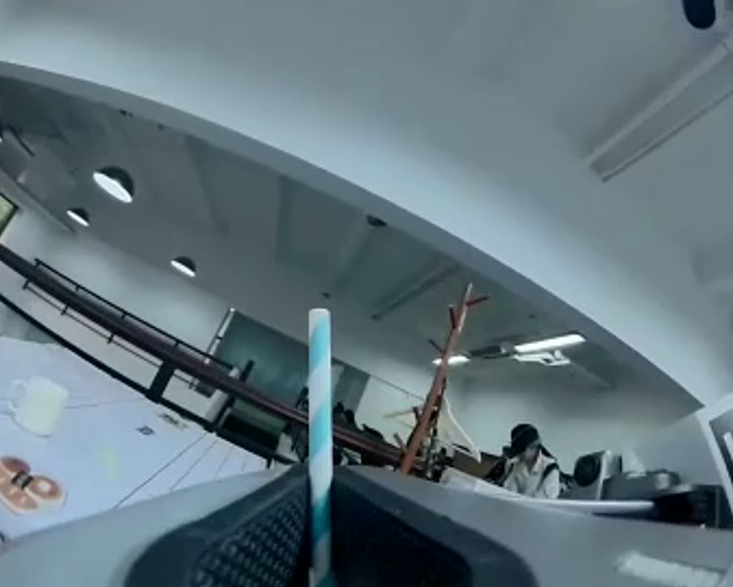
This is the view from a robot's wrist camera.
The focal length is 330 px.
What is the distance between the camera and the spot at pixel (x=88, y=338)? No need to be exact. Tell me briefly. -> Looking through the camera, the spot at pixel (x=88, y=338) is about 536 cm away.
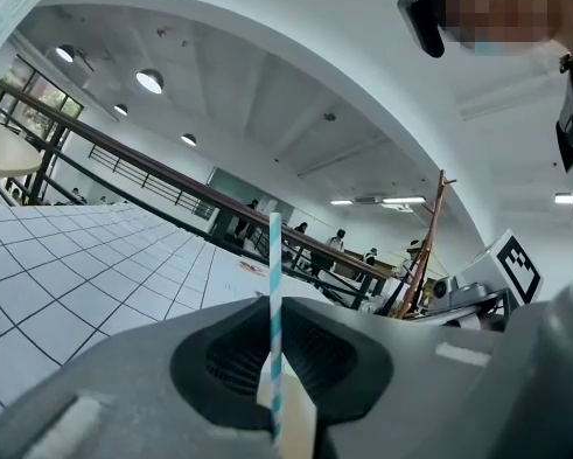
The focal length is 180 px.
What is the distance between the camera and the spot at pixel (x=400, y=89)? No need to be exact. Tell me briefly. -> Looking through the camera, the spot at pixel (x=400, y=89) is about 119 cm away.
